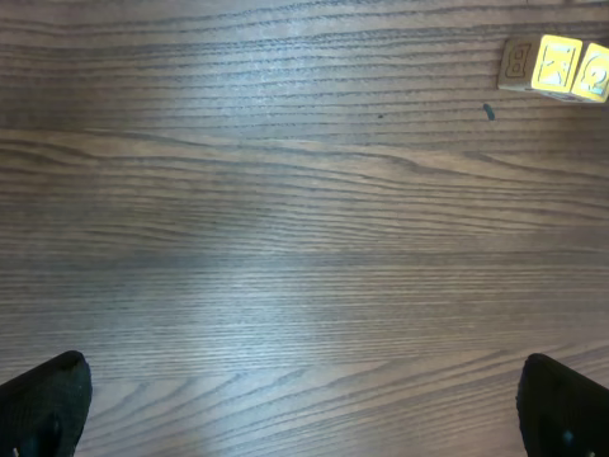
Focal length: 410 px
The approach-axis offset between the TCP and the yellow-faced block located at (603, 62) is 20.0 centimeters.
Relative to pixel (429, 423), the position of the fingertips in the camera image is higher.
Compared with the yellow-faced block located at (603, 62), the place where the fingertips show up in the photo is lower.
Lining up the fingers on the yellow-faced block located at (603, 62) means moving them 18.8 centimeters to the right and 5.4 centimeters up.
